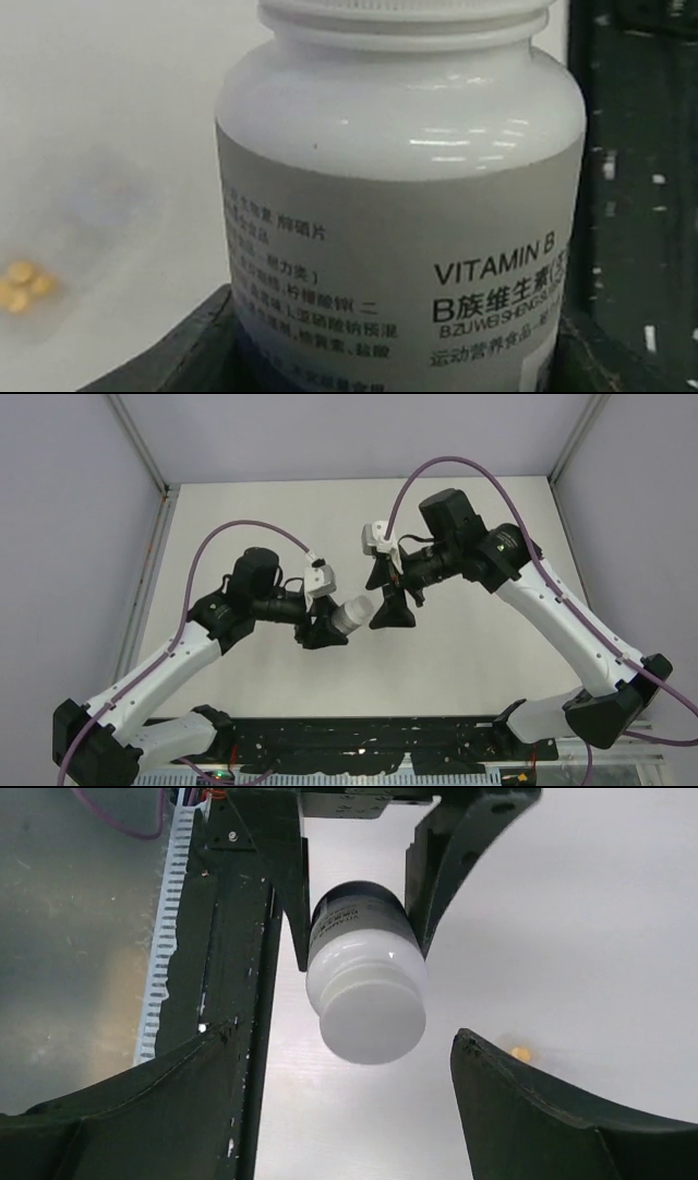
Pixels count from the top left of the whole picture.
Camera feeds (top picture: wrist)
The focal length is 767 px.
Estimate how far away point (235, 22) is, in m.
0.400
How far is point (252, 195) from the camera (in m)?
0.094
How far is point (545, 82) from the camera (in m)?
0.095
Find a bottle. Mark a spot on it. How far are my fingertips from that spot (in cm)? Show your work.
Where the fingertips would meet: at (394, 307), depth ≈ 14.9 cm
Bottle: at (397, 210), depth ≈ 8.6 cm
Forward = object depth − fingertip depth = 8.6 − 14.9 = -6.3 cm
Right of the fingertips ≈ 0.2 cm
Down from the fingertips ≈ -1.9 cm
Distance = √(forward² + right² + down²) = √((-6.3)² + 0.2² + (-1.9)²) = 6.6 cm
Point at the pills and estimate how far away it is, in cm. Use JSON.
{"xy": [17, 286], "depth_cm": 33.6}
